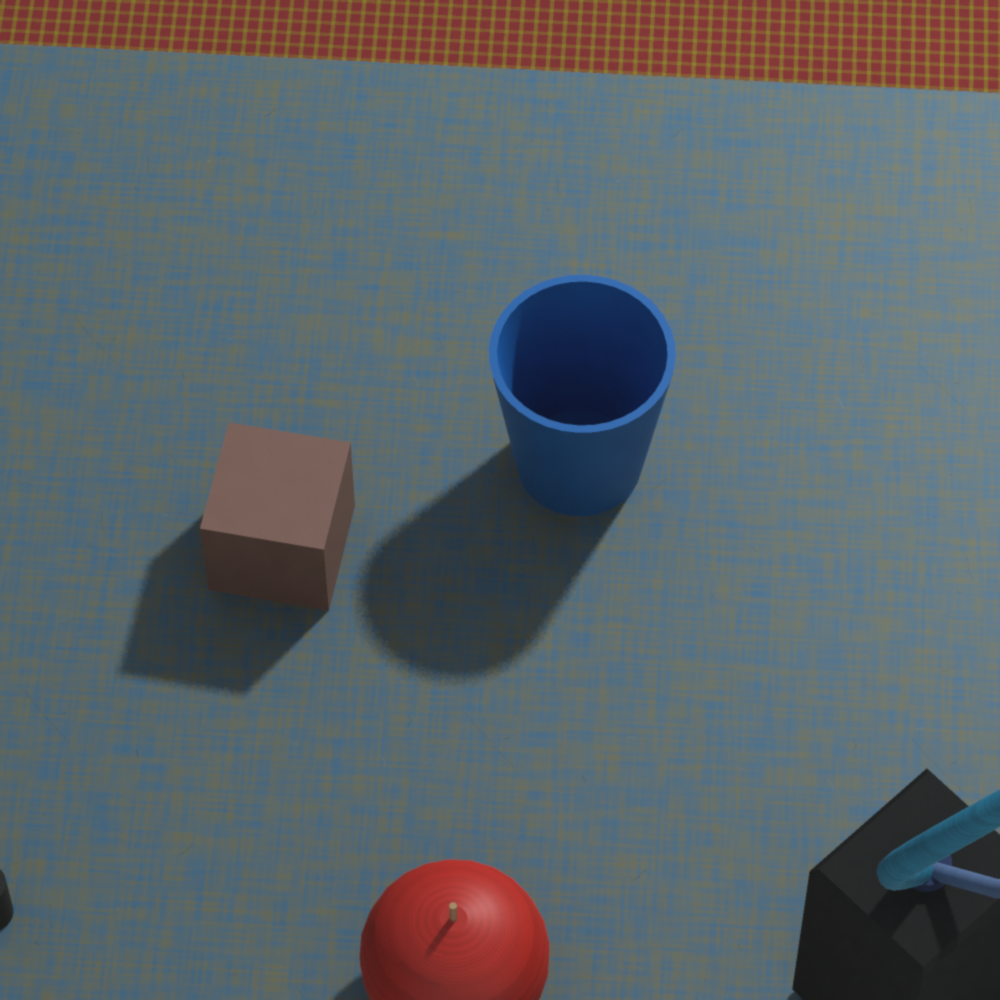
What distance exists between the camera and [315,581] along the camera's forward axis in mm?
1464

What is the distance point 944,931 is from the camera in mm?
1306

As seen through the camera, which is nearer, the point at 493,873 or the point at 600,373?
the point at 493,873

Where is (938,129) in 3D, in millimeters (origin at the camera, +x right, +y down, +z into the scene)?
(173, -146, 1590)

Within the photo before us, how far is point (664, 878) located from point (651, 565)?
12.7 centimetres

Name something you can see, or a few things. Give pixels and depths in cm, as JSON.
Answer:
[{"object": "block", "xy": [278, 516], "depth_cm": 144.9}]

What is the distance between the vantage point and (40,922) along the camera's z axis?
1.419m

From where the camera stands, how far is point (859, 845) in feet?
4.337

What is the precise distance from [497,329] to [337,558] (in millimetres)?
106

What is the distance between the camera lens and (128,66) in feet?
5.272

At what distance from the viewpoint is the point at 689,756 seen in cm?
145.1

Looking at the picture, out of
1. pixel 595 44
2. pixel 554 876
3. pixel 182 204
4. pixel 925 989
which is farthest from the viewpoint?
pixel 595 44

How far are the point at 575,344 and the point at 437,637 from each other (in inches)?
4.73

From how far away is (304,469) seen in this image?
4.787 feet

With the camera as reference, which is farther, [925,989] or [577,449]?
[577,449]

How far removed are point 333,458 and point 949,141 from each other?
0.973 ft

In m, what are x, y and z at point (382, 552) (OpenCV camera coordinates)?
(-0.044, 0.019, 1.494)

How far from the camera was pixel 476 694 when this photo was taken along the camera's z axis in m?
1.464
